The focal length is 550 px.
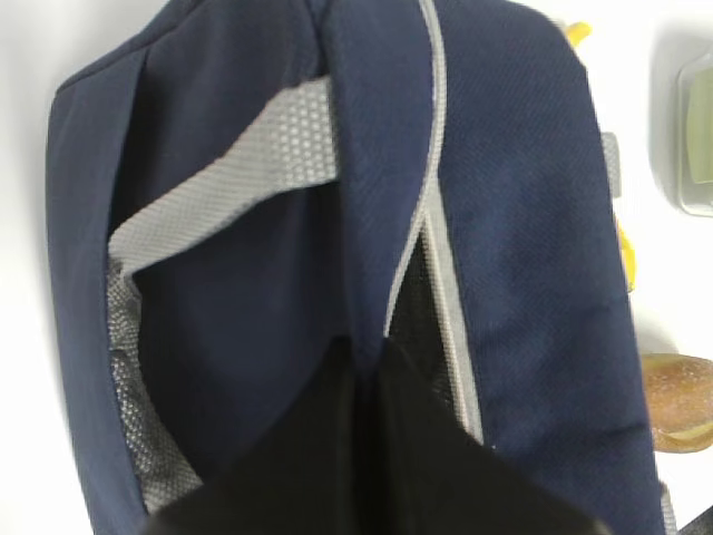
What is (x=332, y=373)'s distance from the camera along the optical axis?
97mm

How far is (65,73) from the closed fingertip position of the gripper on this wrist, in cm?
26.7

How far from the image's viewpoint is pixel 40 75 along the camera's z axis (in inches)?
11.46

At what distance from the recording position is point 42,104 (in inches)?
11.46

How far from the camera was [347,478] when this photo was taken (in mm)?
67

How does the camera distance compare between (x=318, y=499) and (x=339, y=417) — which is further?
(x=339, y=417)

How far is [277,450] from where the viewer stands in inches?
2.88

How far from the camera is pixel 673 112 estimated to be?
45.5 cm

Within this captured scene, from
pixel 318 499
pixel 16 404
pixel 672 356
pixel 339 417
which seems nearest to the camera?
pixel 318 499

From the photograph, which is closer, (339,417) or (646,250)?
(339,417)

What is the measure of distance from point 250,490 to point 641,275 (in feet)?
1.470

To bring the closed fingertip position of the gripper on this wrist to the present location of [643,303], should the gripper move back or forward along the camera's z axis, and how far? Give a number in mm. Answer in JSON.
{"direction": "forward", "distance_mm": 320}

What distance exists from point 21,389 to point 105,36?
193 mm

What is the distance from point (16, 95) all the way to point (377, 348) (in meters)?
0.273

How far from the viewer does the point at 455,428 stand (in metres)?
0.082

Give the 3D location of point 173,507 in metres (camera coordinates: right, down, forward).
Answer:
(-0.019, 0.027, 0.057)

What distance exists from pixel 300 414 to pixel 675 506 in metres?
0.490

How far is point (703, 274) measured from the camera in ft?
1.527

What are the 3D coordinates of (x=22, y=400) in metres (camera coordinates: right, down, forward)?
(-0.172, 0.078, 0.286)

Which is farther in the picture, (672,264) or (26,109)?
(672,264)

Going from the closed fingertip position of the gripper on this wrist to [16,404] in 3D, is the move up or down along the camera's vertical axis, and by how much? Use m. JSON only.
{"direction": "down", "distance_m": 0.048}

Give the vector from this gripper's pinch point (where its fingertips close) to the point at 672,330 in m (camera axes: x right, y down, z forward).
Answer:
(0.255, 0.035, 0.331)

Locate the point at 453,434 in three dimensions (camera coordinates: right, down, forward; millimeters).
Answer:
(14, 27, 80)

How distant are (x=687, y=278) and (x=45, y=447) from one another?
47.6 centimetres

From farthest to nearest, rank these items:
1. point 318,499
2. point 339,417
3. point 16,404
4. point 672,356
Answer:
1. point 672,356
2. point 16,404
3. point 339,417
4. point 318,499

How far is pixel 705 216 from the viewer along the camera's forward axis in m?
0.468

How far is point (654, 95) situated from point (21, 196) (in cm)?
45.5
